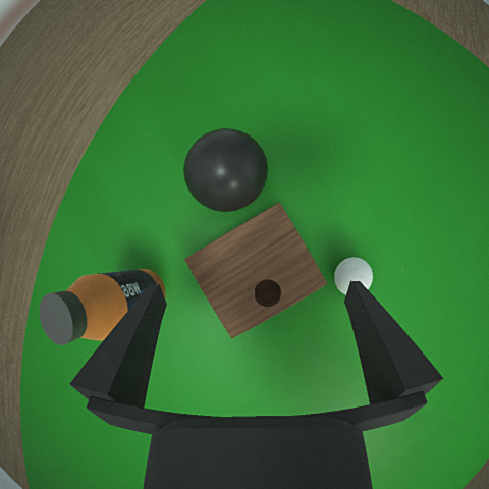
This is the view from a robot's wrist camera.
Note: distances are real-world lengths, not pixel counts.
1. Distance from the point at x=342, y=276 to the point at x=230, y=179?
114 millimeters
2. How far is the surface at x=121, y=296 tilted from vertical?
0°
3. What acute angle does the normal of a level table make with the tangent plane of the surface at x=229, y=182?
53°
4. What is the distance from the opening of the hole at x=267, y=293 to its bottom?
17 millimeters
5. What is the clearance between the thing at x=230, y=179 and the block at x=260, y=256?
11 millimeters
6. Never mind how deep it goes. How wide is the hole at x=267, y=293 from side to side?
22 millimeters
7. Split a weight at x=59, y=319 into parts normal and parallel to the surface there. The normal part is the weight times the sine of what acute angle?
90°
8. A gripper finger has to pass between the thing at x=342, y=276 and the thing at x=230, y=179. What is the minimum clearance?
88 millimeters
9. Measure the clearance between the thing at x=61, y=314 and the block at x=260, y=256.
36 millimeters
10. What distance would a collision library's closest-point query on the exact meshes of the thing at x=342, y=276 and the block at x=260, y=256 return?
8 millimeters
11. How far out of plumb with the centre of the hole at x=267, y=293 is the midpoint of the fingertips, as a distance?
13 millimeters
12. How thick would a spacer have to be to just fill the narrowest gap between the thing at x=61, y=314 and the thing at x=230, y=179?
78 millimeters
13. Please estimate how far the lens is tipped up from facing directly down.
5°
